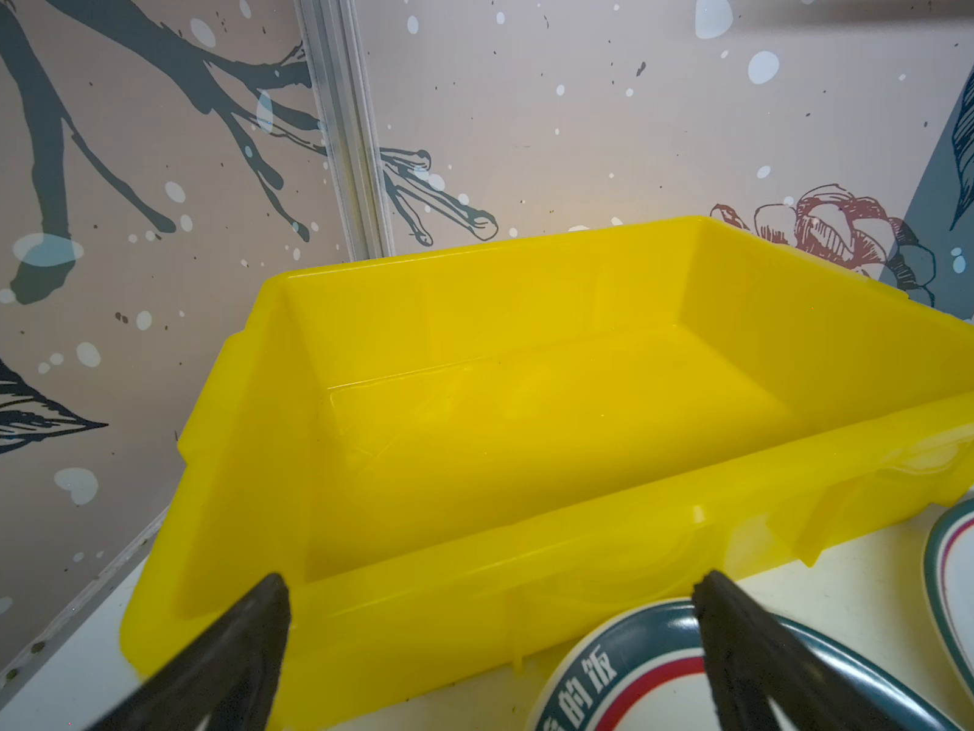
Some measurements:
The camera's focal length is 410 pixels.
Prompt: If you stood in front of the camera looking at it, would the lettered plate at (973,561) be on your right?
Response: no

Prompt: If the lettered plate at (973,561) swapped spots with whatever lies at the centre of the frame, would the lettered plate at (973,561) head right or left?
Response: left

